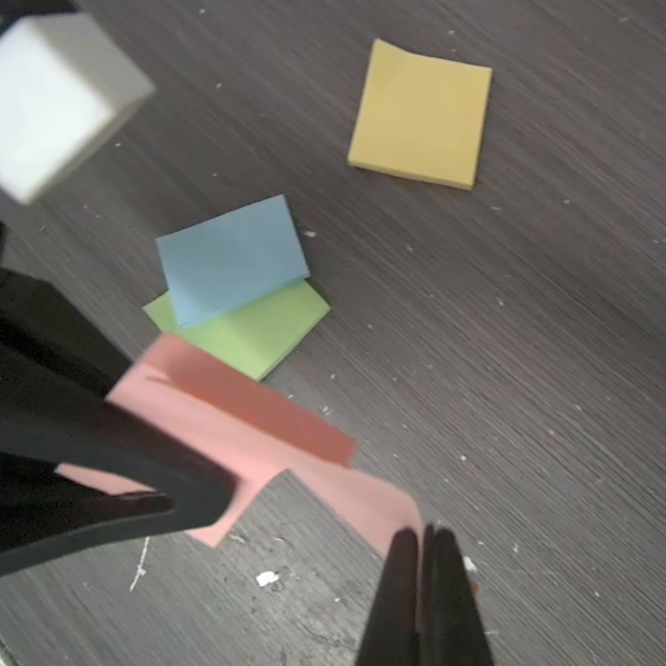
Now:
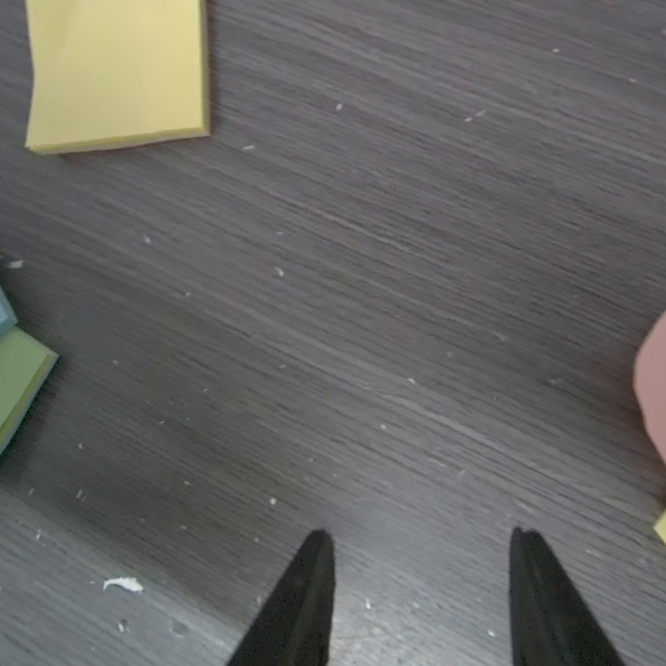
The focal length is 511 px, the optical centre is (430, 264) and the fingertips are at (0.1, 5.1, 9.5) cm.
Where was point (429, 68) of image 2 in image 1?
[636, 196]
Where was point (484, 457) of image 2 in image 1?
[617, 475]
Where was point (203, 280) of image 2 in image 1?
[445, 290]
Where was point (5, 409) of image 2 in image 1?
[287, 336]
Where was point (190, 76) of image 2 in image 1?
[470, 147]
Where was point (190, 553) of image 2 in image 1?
[397, 474]
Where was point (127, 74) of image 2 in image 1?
[424, 130]
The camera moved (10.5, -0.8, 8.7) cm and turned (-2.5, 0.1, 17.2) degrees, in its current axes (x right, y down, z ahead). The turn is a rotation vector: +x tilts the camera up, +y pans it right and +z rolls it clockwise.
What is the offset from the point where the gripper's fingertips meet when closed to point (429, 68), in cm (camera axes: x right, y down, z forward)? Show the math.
Same point in image 1: (636, 196)
Lens distortion: small
With the camera's turn undone = (636, 196) rotated by (2.5, -0.1, -17.2) degrees = (604, 115)
Parallax in x = 604 - 429 = 175 px
Pixels from centre = 604 - 430 = 174 px
Depth = (focal length * move right - pixels from centre * move ahead) / parallax = (511 * 10.5 - 174 * 8.7) / 175 = (5365.5 - 1513.8) / 175 = 3851.7 / 175 = 22.0 cm
Right of the camera ~ 0.0 cm
Down from the camera ~ -7.9 cm
From the fingertips = (right, down, depth) - fingertips = (0.0, -7.9, 22.0) - (0.1, 5.1, 9.5) = (-0.1, -13.0, 12.5) cm
If I closed now, would that point be between the fingertips? no
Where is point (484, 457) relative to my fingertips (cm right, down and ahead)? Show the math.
Same point in image 1: (617, 475)
Lens distortion: small
With the camera's turn undone = (617, 475) rotated by (2.5, -0.1, -17.2) degrees = (663, 386)
Parallax in x = 663 - 484 = 179 px
Pixels from centre = 663 - 430 = 233 px
Depth = (focal length * move right - pixels from centre * move ahead) / parallax = (511 * 10.5 - 233 * 8.7) / 179 = (5365.5 - 2027.1) / 179 = 3338.4 / 179 = 18.7 cm
Right of the camera ~ 2.0 cm
Down from the camera ~ 6.6 cm
From the fingertips = (right, down, depth) - fingertips = (2.0, 6.6, 18.7) - (0.1, 5.1, 9.5) = (1.9, 1.5, 9.2) cm
If I closed now, would that point be between the fingertips? no
